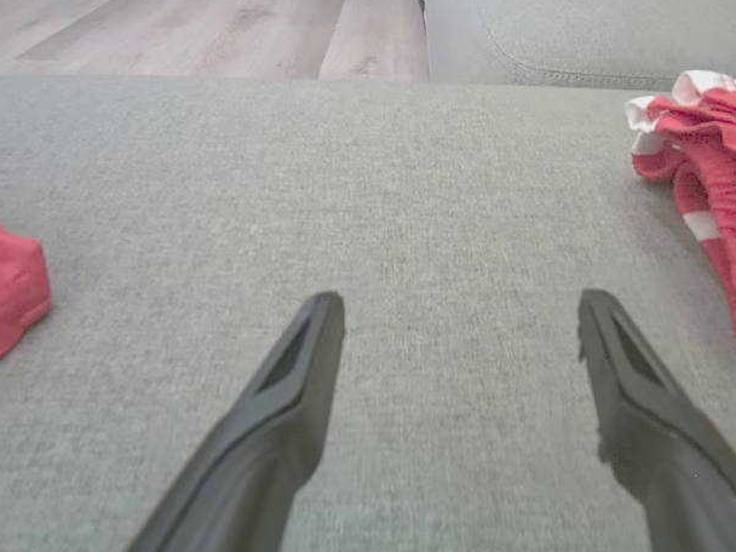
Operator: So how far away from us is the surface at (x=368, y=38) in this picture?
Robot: 1707 mm.
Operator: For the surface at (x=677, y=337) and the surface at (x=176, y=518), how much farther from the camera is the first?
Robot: 117 mm.
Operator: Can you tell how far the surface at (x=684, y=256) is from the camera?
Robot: 214 mm.
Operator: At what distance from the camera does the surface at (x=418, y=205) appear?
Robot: 248 mm.
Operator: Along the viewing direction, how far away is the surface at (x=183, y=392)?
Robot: 178 mm.
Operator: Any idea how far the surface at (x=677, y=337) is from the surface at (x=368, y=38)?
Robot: 1682 mm.
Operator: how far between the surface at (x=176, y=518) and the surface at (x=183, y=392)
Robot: 116 mm.
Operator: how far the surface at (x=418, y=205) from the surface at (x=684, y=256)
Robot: 108 mm.
